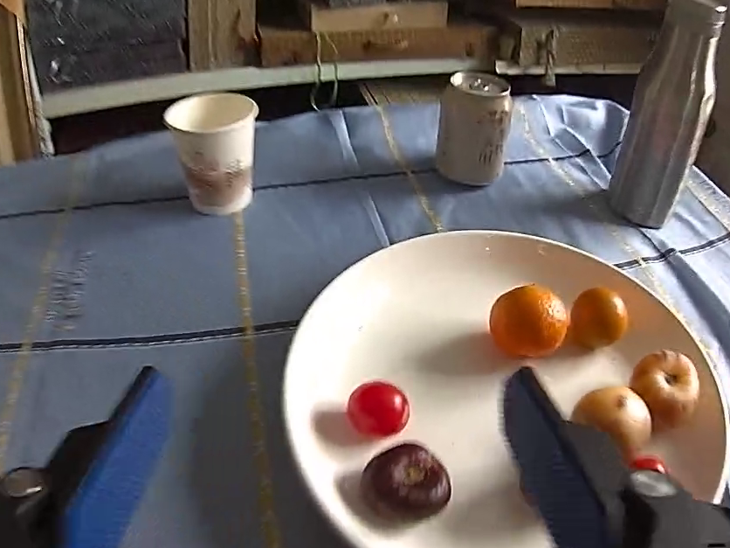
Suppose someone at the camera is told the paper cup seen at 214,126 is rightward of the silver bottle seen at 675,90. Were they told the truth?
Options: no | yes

no

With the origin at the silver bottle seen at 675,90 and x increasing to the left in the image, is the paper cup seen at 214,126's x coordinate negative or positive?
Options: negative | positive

positive

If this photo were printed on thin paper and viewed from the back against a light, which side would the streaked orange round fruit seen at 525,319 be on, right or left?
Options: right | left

left

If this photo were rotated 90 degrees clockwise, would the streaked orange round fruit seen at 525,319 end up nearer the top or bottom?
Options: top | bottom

bottom

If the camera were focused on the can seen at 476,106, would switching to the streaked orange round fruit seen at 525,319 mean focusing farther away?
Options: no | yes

no

